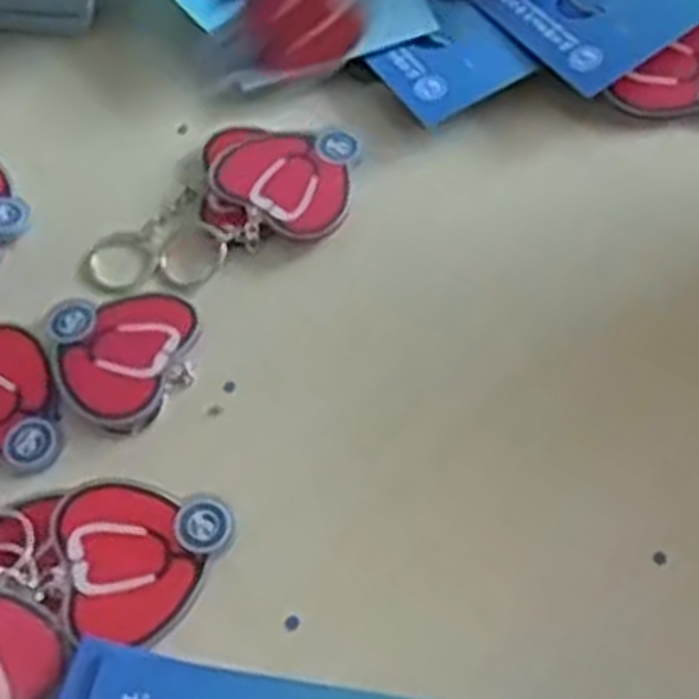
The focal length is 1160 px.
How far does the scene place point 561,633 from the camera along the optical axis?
0.334 meters

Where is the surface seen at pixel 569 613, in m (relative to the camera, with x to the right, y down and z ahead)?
(0.064, 0.076, 0.337)

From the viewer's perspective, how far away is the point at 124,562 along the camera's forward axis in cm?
34.5

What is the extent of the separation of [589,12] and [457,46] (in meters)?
0.052

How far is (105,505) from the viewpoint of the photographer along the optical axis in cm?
35.4

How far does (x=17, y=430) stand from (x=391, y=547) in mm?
125

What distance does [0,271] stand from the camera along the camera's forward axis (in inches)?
16.13

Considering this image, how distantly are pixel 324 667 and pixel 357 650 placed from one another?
0.41 inches

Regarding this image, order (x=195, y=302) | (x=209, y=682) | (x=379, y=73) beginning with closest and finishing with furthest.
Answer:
(x=209, y=682) < (x=195, y=302) < (x=379, y=73)

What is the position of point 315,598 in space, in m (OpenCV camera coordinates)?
(-0.010, 0.072, 0.342)

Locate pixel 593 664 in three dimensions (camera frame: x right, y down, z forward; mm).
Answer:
(68, 88, 329)

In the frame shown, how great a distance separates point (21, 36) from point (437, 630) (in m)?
0.303

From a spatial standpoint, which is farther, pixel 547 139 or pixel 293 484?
pixel 547 139

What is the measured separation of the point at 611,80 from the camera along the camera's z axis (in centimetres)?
41.6

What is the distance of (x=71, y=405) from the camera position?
1.236 feet

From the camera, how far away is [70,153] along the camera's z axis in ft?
1.456

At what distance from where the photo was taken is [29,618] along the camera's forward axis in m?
0.335

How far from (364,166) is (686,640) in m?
0.195

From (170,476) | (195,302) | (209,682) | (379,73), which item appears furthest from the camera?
(379,73)

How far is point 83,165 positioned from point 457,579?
8.39 inches

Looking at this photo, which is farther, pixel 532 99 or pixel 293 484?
pixel 532 99

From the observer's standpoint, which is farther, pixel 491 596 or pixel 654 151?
pixel 654 151

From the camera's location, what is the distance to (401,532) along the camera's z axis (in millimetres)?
355
